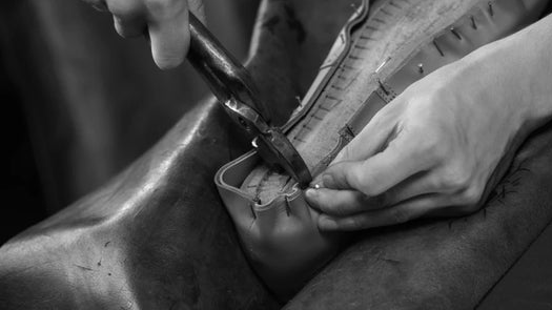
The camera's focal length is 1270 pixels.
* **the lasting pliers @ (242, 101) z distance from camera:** 0.81 metres.
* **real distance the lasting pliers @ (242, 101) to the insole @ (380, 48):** 0.12 metres.
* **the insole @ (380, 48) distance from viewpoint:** 0.88 metres.
